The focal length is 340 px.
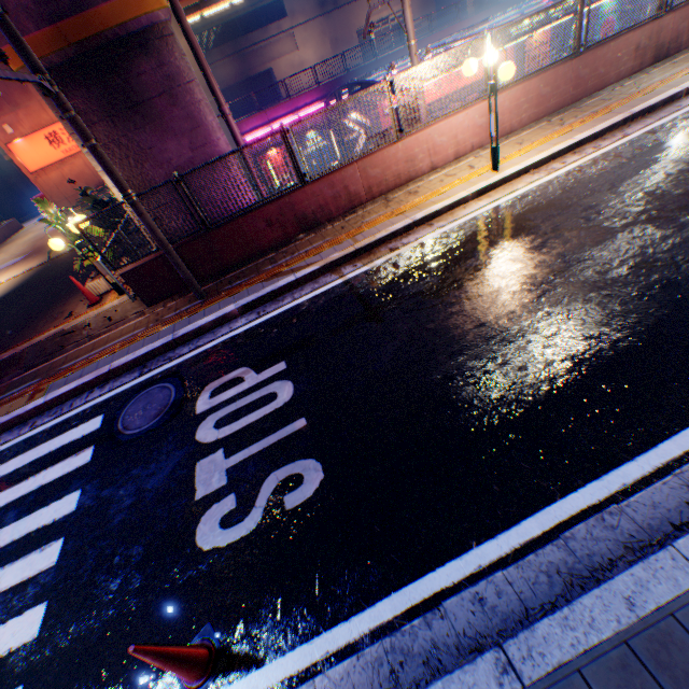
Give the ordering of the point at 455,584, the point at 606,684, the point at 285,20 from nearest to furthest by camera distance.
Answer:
the point at 606,684 → the point at 455,584 → the point at 285,20

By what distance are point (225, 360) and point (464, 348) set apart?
4.07 metres

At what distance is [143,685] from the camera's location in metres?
2.99

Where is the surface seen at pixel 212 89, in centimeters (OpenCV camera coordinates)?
(-313, -605, 819)

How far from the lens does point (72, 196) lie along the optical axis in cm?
2167

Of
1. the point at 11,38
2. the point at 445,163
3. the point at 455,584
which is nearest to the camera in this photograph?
the point at 455,584

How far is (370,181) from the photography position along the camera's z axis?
848 centimetres

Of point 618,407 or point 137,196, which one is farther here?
point 137,196

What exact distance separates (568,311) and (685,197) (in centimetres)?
314

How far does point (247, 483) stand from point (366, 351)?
239cm

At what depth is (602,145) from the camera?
292 inches

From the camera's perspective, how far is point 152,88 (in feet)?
24.6

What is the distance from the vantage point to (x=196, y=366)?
6332 millimetres

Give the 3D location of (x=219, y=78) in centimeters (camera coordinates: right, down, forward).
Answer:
(-1461, -3103, 4012)

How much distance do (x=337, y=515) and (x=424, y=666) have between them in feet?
4.42

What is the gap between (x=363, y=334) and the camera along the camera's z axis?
17.9 feet

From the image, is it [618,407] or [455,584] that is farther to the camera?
[618,407]

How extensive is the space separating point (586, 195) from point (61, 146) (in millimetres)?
26569

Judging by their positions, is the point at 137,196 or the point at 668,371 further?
the point at 137,196

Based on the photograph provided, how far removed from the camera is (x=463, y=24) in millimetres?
27203

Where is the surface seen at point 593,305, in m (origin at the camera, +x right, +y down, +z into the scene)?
(3.18, -0.50, 4.39)

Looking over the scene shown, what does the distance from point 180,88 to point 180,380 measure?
653 cm

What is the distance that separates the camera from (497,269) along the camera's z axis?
218 inches
